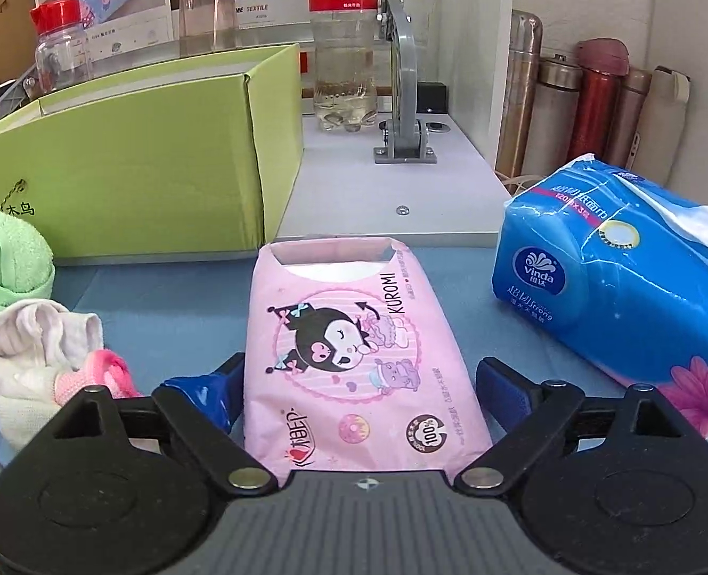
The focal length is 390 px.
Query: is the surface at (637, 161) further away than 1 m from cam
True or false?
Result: false
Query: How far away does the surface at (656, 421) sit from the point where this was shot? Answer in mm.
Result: It's 66 mm away.
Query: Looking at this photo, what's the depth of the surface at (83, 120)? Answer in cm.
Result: About 15.1 cm from the camera.
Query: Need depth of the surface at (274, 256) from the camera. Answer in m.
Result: Its depth is about 0.145 m.
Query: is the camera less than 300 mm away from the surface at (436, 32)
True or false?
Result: false
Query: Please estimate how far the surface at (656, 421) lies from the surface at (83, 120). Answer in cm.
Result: I'd say 24.7 cm.
